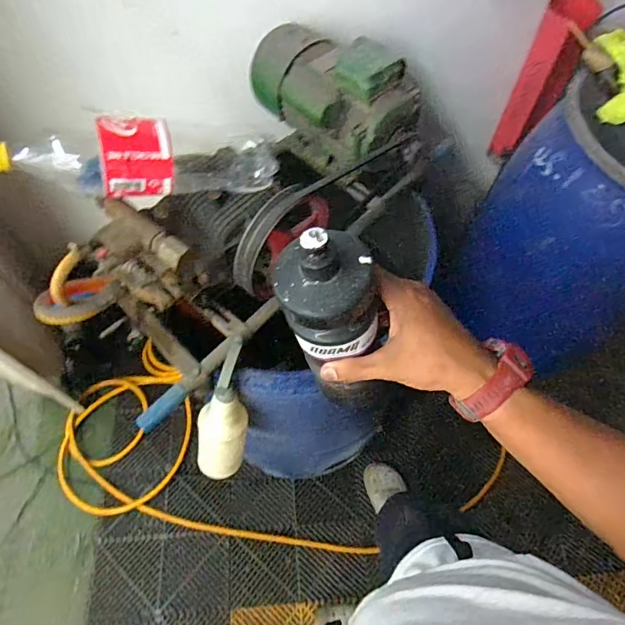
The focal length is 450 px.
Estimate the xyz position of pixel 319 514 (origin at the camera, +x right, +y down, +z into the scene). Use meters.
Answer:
(0.022, 0.635, 1.424)

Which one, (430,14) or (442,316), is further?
(430,14)

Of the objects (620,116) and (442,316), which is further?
(620,116)

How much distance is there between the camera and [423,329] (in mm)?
392

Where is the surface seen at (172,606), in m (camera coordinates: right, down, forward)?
(-0.399, 0.840, 1.292)

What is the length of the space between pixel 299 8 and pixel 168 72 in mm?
334

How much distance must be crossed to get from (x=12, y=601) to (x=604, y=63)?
1909 mm

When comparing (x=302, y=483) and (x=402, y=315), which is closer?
(x=402, y=315)

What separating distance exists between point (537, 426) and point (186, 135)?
104.9 centimetres

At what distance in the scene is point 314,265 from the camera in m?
0.329

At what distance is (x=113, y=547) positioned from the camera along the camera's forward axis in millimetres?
1357

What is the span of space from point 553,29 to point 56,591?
74.95 inches

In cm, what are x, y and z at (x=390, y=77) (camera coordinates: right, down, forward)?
(12.9, -39.1, 75.4)

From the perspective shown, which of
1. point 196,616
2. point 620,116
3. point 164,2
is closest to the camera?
point 620,116

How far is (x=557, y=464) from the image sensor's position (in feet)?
1.196

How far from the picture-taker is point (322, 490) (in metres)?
1.447

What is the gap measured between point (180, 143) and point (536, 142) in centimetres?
81.9

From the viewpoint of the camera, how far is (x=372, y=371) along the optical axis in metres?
0.406

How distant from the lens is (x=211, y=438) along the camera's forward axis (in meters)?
0.776

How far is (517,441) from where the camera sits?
380 mm

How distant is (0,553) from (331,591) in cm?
98.2

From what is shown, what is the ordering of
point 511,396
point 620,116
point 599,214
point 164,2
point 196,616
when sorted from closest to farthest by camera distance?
point 511,396 < point 620,116 < point 599,214 < point 164,2 < point 196,616

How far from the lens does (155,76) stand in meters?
1.041
